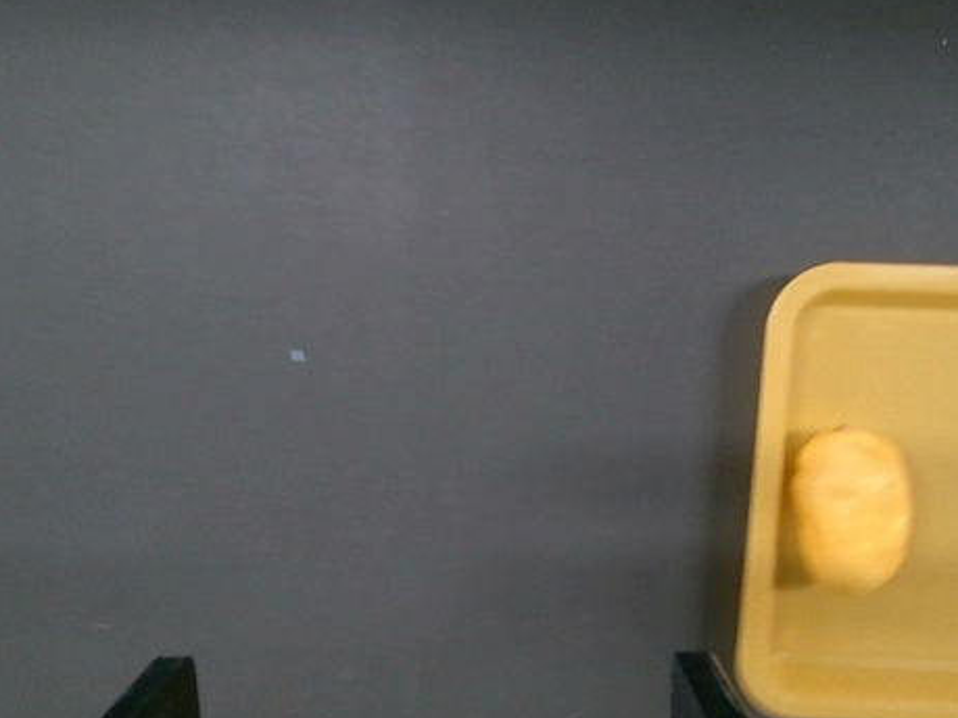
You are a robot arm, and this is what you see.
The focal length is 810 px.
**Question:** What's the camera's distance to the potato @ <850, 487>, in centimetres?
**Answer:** 43.2

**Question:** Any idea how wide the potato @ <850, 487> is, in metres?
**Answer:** 0.060

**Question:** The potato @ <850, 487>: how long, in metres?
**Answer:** 0.088

